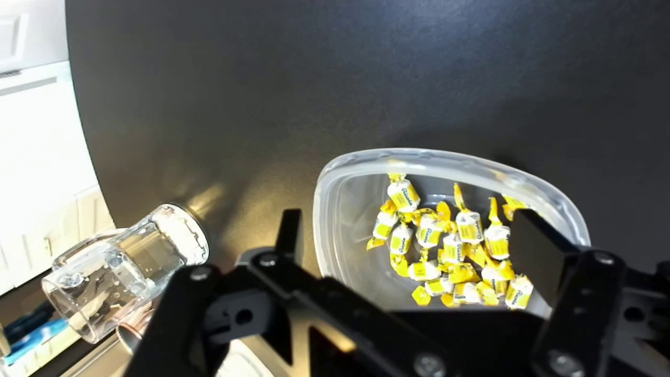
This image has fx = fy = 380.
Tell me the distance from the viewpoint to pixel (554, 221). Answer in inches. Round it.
It's roughly 7 inches from the lens.
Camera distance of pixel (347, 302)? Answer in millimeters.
About 89 millimeters from the camera.
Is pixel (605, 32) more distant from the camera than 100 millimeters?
yep
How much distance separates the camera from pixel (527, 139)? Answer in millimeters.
It's 233 millimeters away.
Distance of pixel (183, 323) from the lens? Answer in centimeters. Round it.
9 centimeters or so.
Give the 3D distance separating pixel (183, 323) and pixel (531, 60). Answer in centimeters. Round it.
Estimated: 22 centimeters.
